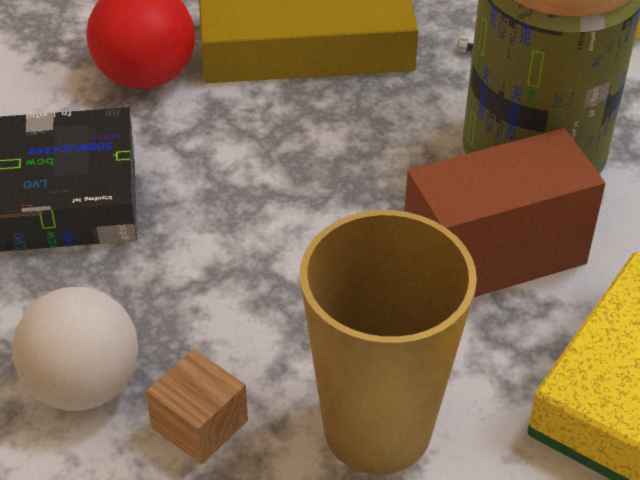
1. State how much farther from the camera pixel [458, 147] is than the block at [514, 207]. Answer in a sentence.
Pixel [458, 147] is farther from the camera than the block at [514, 207] by 11.4 cm.
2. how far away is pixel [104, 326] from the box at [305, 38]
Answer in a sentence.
The estimated distance from pixel [104, 326] to the box at [305, 38] is 24.7 cm.
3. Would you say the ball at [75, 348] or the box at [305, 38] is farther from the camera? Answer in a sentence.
Ranking the ball at [75, 348] and the box at [305, 38] by depth, the farther comes out as the box.
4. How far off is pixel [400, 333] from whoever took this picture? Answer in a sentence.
Looking through the camera, pixel [400, 333] is about 60.0 cm away.
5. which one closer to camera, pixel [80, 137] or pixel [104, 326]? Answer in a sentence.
Looking at pixel [80, 137] and pixel [104, 326], the camera sits closer to pixel [104, 326].
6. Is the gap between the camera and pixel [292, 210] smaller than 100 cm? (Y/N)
Y
